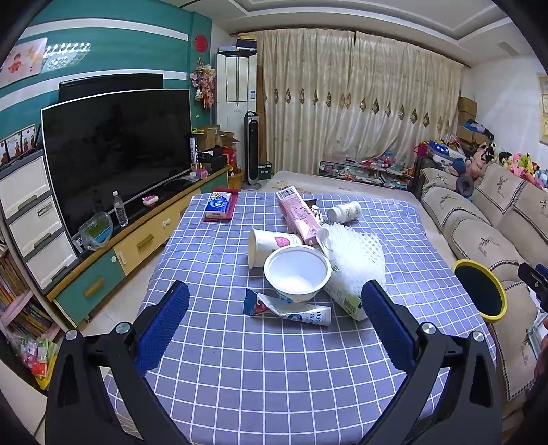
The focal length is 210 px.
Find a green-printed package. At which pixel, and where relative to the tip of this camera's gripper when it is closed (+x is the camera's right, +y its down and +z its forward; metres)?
[344,296], offset (0.101, 0.063, 0.138)

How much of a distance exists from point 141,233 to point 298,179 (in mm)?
1816

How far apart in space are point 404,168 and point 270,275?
9.513 ft

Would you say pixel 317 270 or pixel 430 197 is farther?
pixel 430 197

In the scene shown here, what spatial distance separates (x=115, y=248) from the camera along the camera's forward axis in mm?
1031

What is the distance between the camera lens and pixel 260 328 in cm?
26.4

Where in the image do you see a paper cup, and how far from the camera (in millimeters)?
(271, 245), 328 millimeters

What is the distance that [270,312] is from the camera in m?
0.274

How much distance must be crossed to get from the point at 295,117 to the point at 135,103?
2084 millimetres

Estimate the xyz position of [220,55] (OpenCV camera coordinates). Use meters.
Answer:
(-0.621, -2.052, 1.865)

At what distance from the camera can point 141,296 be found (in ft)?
3.651

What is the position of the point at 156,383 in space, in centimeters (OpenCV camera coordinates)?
(-14.2, 19.3, 17.5)

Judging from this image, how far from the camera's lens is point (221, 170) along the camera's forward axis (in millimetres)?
2103

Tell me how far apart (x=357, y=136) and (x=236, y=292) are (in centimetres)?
289.5

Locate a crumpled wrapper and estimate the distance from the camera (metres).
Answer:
(286, 308), 0.271 metres

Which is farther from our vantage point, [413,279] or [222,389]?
[413,279]

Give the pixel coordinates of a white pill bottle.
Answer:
(344, 211)

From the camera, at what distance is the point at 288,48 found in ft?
6.926

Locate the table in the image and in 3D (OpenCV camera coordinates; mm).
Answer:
(274, 377), at (3, 180, 204)

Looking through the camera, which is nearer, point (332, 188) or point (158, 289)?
point (158, 289)

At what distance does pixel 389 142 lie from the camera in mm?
2424

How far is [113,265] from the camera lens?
3.339 feet

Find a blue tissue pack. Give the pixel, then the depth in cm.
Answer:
(219, 205), 50.7 cm
